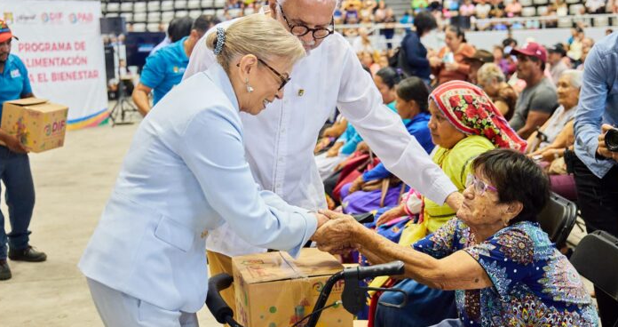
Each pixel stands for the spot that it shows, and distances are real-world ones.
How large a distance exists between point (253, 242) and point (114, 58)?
12.7m

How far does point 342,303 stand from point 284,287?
176 millimetres

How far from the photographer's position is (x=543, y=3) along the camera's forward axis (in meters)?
17.4

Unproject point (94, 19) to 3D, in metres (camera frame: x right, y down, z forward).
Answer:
(-3.19, -2.14, 11.07)

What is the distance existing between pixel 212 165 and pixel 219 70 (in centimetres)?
27

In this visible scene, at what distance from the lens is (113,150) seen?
9.91m

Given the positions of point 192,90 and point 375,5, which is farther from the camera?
point 375,5

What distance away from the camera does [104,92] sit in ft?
38.3

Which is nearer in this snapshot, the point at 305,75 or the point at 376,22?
the point at 305,75

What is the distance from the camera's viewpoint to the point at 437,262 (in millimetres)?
2009

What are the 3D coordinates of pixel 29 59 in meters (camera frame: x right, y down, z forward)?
(-3.76, -1.41, 10.01)

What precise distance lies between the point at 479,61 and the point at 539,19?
7229 mm

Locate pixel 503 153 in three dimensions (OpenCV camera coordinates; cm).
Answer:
(55, -3, 211)

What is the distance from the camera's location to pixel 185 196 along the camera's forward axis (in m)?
1.65

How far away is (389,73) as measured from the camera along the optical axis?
562cm

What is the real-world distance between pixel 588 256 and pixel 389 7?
16917 millimetres

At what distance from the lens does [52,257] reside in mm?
5236

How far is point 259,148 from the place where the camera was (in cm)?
230

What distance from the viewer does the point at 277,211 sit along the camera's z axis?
1.74m

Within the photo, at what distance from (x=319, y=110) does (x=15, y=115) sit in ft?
9.29

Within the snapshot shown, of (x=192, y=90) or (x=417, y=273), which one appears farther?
(x=417, y=273)

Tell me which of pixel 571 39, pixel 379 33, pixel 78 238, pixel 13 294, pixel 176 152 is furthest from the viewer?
pixel 379 33

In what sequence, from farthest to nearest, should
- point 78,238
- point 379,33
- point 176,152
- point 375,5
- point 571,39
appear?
point 375,5 > point 379,33 > point 571,39 > point 78,238 > point 176,152
